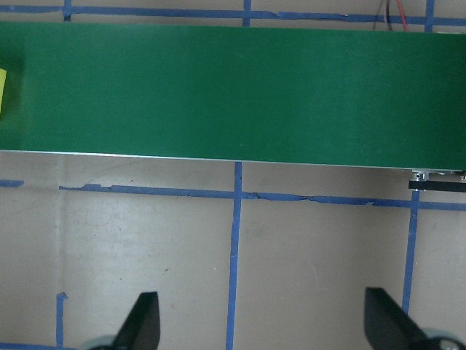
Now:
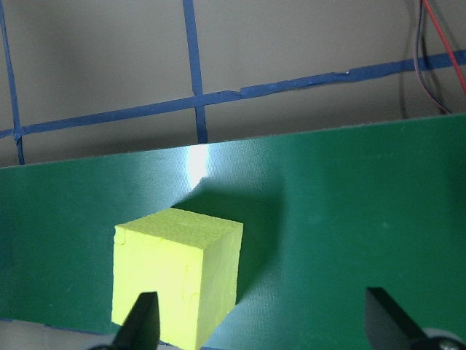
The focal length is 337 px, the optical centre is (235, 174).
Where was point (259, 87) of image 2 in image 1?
[291, 13]
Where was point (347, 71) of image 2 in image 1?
[346, 15]
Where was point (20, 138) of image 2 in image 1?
[68, 16]
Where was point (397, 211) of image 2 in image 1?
[379, 79]
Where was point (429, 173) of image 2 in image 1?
[396, 60]
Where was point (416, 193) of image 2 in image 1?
[389, 70]
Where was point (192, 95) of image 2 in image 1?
[242, 9]
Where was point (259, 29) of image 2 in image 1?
out of view
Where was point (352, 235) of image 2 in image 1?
[355, 90]
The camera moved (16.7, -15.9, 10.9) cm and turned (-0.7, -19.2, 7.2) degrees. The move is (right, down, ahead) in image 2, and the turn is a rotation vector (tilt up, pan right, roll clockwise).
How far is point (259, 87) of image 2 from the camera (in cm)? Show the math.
Match in image 1: (291, 13)
Lens distortion: small
Corrected for the turn = (291, 13) rotated by (0.7, 19.2, -7.2) degrees = (395, -25)
Shift in x = 395 - 259 = 136 px
Pixels from centre = 395 - 235 = 160 px
Depth = (focal length * move right - pixels from centre * move ahead) / shift = (337 * 16.7 - 160 * 10.9) / 136 = (5627.9 - 1744) / 136 = 3883.9 / 136 = 28.6 cm
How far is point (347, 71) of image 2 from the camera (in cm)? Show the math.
Match in image 1: (346, 15)
Lens distortion: small
Corrected for the turn = (346, 15) rotated by (0.7, 19.2, -7.2) degrees = (466, -43)
Shift in x = 466 - 347 = 119 px
Pixels from centre = 466 - 235 = 231 px
Depth = (focal length * move right - pixels from centre * move ahead) / shift = (337 * 16.7 - 231 * 10.9) / 119 = (5627.9 - 2517.9) / 119 = 3110 / 119 = 26.1 cm
